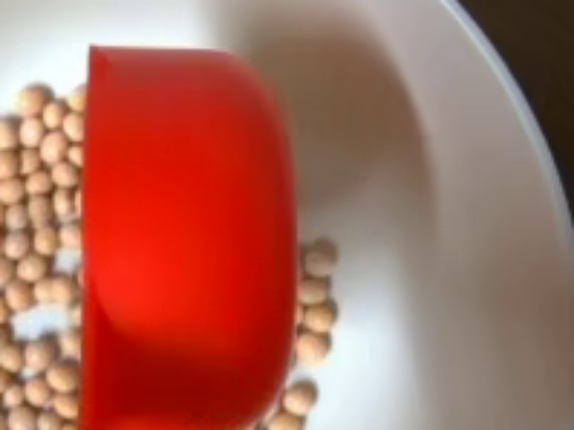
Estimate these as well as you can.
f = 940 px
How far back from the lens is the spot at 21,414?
Roughly 20.7 centimetres.
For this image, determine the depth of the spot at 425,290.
Roughly 20.0 centimetres.
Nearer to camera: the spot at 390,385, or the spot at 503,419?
The spot at 503,419.
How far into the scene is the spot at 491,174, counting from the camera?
Roughly 17.2 centimetres.
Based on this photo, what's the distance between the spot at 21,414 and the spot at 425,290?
Roughly 9.3 centimetres.
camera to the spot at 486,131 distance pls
Roughly 17.0 centimetres.
